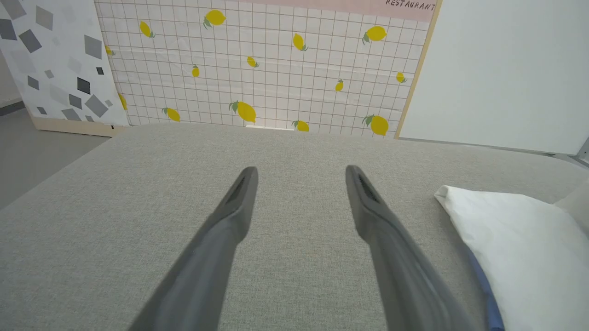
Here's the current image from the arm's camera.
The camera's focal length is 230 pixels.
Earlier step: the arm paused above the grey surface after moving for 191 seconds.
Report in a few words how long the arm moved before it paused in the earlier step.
191 seconds
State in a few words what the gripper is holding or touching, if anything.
nothing
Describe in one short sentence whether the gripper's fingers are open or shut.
The gripper's fingers are open.
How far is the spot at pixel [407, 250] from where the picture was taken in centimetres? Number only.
6
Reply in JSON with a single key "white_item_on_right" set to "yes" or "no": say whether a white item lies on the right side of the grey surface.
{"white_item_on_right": "yes"}
